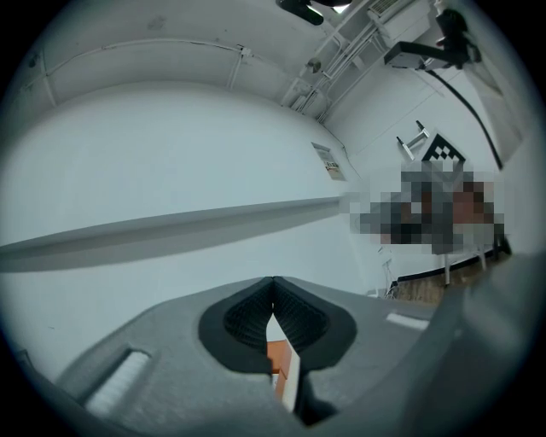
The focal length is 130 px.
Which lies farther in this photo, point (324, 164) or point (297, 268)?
point (324, 164)

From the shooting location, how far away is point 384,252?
4.492 ft

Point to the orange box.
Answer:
[277,355]

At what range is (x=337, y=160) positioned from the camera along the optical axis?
5.074 ft

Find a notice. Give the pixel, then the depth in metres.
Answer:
(329, 160), 1.463 metres

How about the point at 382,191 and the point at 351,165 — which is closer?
the point at 382,191

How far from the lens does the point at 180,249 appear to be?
1.803 ft

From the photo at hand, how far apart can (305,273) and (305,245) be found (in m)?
0.20

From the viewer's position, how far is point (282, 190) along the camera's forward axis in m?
0.80

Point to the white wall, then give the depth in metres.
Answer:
(170, 145), 0.546 metres

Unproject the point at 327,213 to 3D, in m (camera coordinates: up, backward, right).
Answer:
(0.033, -1.203, 0.520)

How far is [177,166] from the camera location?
534 millimetres

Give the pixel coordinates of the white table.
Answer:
(291,381)

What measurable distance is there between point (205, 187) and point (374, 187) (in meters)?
2.06

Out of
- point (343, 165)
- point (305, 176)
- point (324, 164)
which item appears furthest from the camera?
point (343, 165)

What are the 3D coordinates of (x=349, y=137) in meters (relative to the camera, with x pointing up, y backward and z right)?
(1.262, -1.683, 1.197)

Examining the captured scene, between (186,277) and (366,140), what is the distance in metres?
2.49

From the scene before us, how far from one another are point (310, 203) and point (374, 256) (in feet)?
3.94

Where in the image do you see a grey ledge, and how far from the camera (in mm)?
(170, 222), 526 mm

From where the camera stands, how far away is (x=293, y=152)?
1.05 m

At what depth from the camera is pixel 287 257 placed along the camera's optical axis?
0.83 metres

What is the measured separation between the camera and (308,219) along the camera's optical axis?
1.04 m
